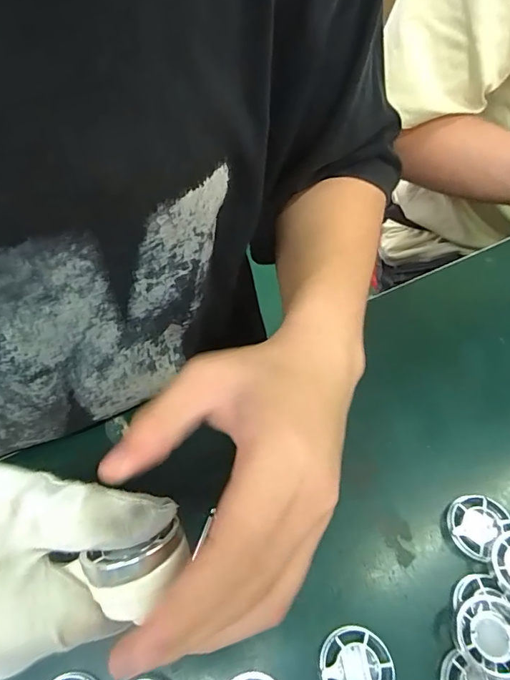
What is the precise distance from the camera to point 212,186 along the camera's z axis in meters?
0.242

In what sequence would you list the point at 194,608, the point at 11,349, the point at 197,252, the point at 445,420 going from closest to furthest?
the point at 194,608, the point at 11,349, the point at 197,252, the point at 445,420

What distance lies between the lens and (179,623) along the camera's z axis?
0.133 meters

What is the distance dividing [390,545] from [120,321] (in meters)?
0.217

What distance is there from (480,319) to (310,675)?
0.301 m

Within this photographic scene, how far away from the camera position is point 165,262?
0.825ft

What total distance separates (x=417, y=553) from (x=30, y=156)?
0.295 m

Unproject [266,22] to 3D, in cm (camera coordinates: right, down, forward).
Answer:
(0.4, -13.7, 20.6)

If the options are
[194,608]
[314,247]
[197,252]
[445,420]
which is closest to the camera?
[194,608]

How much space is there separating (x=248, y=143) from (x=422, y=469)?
236mm

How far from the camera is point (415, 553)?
277mm

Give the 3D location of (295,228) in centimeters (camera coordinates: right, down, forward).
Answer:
(2.8, -7.9, 33.0)

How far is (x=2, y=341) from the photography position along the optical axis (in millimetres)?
216

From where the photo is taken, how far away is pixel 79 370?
266 millimetres

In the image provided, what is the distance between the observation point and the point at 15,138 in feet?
0.525

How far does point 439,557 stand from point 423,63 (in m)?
0.437

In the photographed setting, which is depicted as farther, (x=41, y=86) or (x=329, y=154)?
(x=329, y=154)

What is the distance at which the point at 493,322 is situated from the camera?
15.30 inches

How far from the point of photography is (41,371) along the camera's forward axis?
9.54 inches

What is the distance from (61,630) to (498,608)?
0.235 metres

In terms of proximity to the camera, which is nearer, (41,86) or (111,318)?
(41,86)

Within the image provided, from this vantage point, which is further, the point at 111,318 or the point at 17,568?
the point at 111,318

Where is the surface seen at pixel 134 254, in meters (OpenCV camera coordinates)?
(-0.064, -0.045, 0.235)
